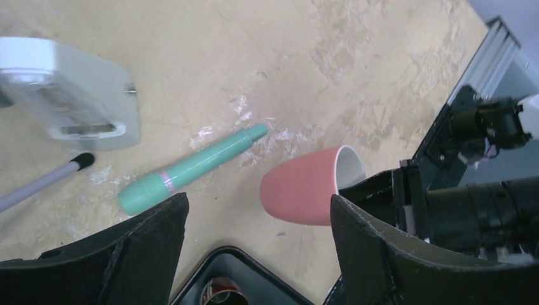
**Question:** Compute the distance along the gripper's forward axis from the finger tips to the teal pen located at [191, 168]. In inches, please. Roughly is fine.
**Answer:** 6 inches

**Question:** How far is the fingertip position from the mug located at [301, 194] (inches)? Roughly is fine.
**Answer:** 5 inches

